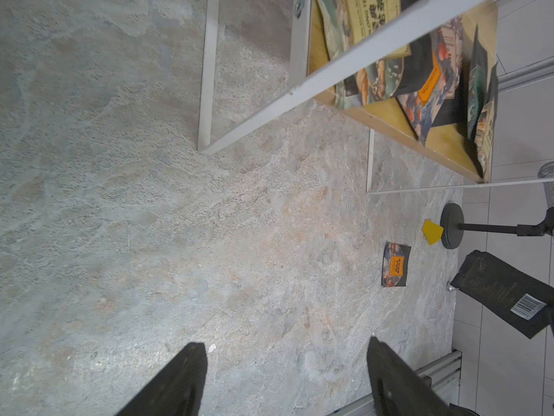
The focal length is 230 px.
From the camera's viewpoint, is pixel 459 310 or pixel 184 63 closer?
pixel 184 63

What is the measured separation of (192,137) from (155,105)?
38mm

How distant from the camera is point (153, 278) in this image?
0.217 metres

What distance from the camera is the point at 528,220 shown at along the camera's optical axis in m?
0.558

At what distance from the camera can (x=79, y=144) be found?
192 mm

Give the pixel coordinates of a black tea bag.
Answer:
[498, 288]

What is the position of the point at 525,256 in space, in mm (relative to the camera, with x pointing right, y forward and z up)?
(631, 550, -113)

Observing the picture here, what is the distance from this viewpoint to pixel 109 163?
202 millimetres

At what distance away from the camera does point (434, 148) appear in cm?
18.3

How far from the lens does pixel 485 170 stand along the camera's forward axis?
0.245 m

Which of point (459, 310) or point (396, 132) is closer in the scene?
point (396, 132)

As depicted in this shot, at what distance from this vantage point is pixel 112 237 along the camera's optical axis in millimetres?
202

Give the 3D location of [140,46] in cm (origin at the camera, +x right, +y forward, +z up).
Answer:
(-11.9, 21.6, 13.1)

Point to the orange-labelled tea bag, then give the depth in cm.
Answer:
(395, 264), 43.7 cm

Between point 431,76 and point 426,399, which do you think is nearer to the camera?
point 426,399

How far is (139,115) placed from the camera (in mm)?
214

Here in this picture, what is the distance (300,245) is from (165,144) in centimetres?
19.1

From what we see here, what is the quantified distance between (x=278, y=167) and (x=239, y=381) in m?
0.239

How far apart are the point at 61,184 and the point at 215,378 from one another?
0.723 feet
